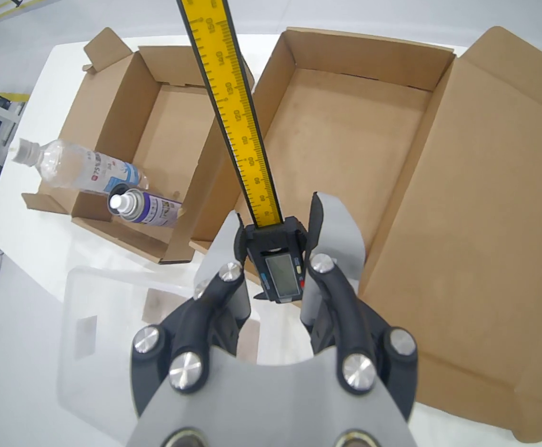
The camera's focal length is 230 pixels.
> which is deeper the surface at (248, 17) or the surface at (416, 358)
surface at (248, 17)
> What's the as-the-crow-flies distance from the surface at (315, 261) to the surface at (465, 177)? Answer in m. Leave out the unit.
0.228
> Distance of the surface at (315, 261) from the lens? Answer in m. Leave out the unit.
0.087
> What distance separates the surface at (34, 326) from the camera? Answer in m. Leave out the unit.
0.471
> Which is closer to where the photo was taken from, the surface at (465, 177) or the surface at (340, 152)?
surface at (465, 177)
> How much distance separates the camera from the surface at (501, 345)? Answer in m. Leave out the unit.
0.213
